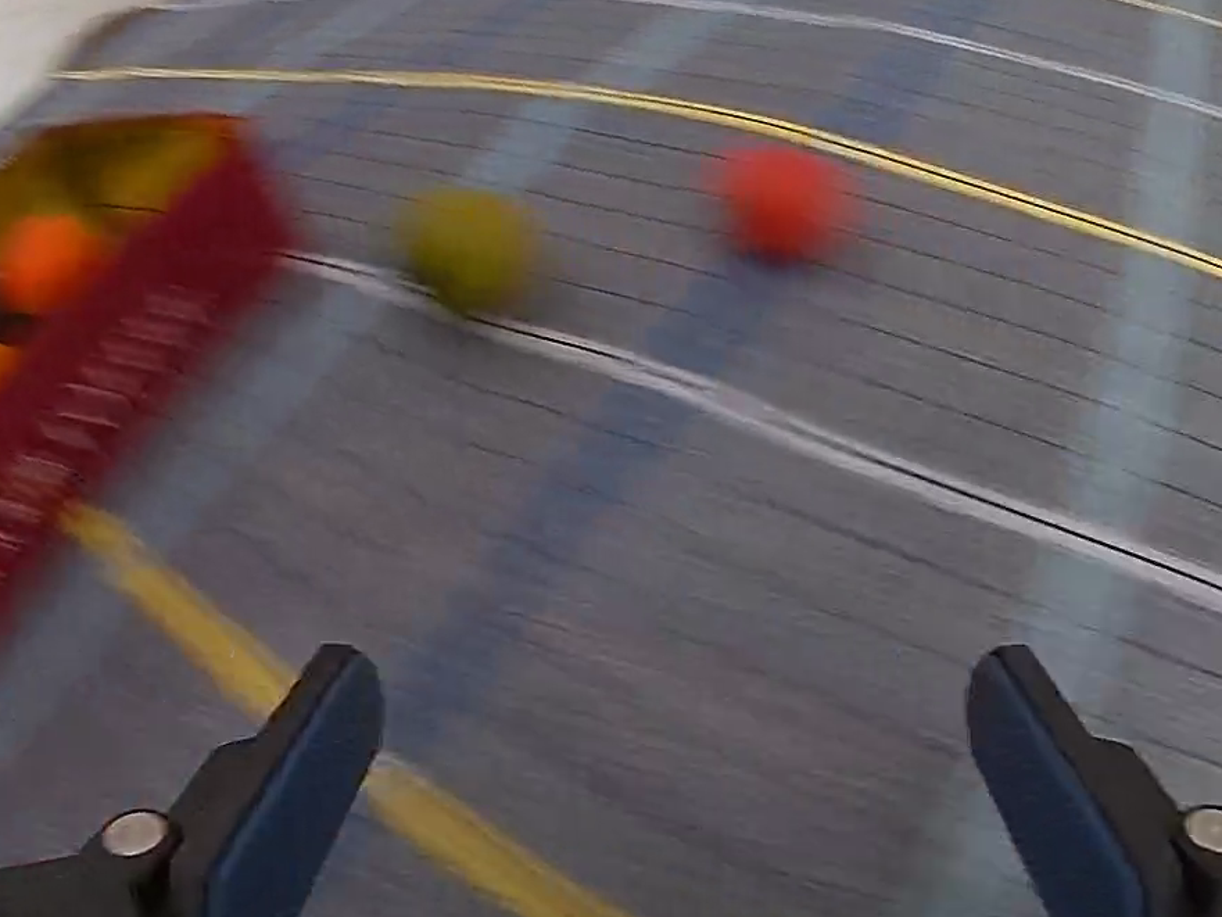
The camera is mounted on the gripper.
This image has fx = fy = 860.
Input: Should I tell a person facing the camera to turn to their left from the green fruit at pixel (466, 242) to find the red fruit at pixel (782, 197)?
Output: yes
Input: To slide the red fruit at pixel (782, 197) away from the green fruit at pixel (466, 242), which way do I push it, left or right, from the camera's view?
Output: right
